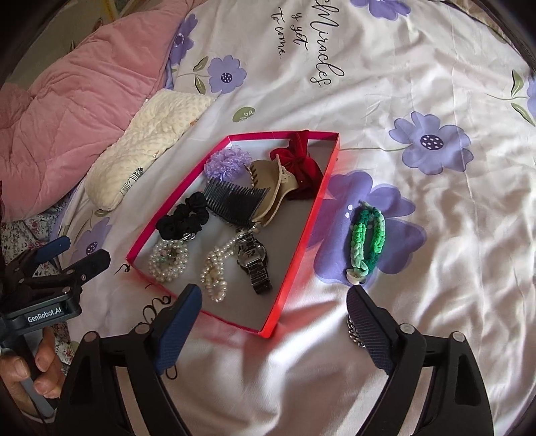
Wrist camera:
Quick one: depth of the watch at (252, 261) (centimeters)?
19.1 centimeters from the camera.

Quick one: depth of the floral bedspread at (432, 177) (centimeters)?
22.6 centimeters from the camera.

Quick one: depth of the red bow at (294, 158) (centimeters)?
27.4 centimeters from the camera.

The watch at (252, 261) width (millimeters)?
Probably around 26 millimeters.

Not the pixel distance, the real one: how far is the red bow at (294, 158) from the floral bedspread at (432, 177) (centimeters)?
Somewhere around 20.9 centimeters.

